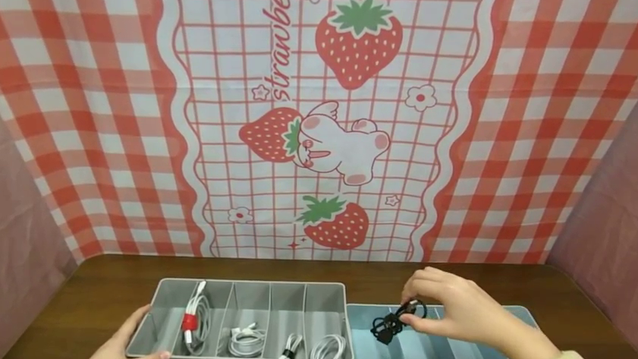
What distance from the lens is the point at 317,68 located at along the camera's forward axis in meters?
0.558

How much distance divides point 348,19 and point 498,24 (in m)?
0.204

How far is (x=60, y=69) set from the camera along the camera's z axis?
20.73 inches

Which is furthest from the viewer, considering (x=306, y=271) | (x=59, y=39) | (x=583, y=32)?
(x=306, y=271)

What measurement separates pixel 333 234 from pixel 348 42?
39.6cm

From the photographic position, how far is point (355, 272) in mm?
756

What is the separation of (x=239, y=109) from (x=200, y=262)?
0.409 meters

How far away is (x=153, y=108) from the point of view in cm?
55.8

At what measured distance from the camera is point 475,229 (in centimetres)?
74.3

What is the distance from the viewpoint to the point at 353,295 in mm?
709

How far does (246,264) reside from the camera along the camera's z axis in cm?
77.2

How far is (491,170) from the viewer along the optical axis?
0.666 meters

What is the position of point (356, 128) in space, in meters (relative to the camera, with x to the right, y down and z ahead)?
(0.061, -0.092, 0.621)

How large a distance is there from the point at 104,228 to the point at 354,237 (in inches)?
19.89

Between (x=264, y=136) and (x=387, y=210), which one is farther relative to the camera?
(x=387, y=210)

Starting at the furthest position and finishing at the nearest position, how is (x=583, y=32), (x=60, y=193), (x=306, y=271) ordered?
(x=306, y=271) → (x=60, y=193) → (x=583, y=32)

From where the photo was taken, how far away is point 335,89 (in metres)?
0.577

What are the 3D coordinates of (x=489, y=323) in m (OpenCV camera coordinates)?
(0.183, 0.173, 0.402)

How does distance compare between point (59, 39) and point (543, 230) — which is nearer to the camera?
point (59, 39)

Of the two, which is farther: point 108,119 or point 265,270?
point 265,270

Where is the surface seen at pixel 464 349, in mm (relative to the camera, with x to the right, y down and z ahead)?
(229, 297, 584)

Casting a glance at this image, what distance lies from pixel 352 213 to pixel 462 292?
31.9 centimetres

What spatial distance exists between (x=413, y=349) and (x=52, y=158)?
69.2cm
